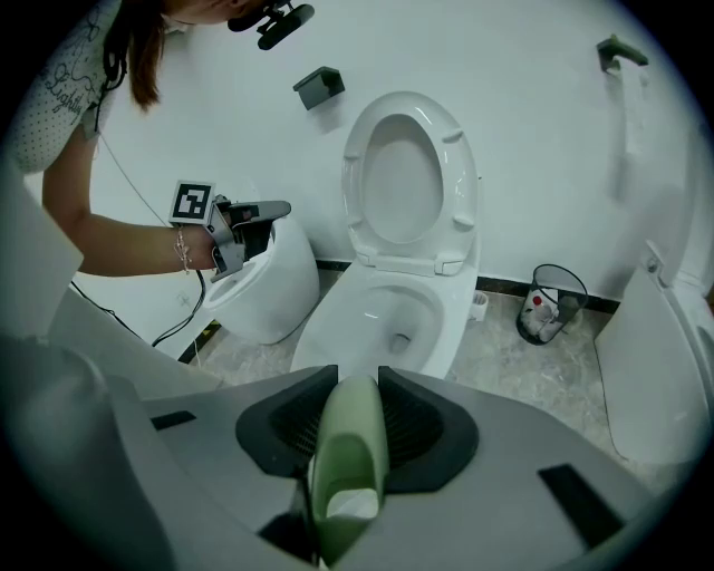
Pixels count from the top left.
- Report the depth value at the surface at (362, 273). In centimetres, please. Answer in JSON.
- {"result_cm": 52.1}
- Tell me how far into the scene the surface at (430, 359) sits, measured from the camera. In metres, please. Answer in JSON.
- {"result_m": 0.279}
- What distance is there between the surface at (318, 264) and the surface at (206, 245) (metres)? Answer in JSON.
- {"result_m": 1.141}
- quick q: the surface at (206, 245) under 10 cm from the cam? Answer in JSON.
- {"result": false}
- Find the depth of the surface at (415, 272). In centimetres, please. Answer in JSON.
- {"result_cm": 44.2}
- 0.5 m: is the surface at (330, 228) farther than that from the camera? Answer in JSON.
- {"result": true}
